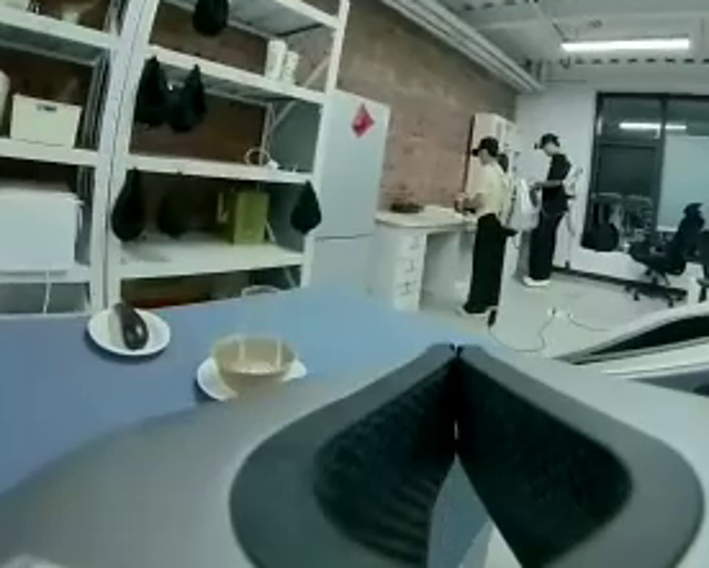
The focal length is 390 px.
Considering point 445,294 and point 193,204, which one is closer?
point 193,204

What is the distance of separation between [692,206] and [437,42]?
136.34 inches

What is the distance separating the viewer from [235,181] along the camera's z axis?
2.24m

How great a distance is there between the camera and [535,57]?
3972 mm

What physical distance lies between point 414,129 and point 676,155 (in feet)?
11.26

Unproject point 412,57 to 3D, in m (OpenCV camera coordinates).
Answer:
(0.451, -1.989, 3.041)

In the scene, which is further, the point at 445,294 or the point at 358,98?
the point at 445,294

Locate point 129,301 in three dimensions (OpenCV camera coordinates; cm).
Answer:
(-115.2, 13.7, 202.2)

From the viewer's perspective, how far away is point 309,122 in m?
1.96

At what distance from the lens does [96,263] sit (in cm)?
139.5

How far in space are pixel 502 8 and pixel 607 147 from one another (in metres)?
2.53

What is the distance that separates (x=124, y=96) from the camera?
1.26 metres

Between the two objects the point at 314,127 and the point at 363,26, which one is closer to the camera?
the point at 314,127

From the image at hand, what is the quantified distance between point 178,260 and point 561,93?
491.6 centimetres

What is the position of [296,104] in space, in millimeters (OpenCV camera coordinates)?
(-358, -977, 2051)

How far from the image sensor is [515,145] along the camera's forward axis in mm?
3972

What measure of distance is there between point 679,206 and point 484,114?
2.79 meters

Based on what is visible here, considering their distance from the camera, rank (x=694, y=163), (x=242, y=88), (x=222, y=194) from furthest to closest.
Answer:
1. (x=694, y=163)
2. (x=222, y=194)
3. (x=242, y=88)

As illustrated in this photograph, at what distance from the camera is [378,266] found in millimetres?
2875

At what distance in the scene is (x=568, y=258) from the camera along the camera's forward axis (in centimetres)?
470.5

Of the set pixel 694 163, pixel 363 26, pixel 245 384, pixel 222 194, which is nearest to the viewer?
pixel 245 384

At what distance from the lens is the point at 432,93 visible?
3379mm

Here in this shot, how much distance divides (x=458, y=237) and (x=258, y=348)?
299.7cm
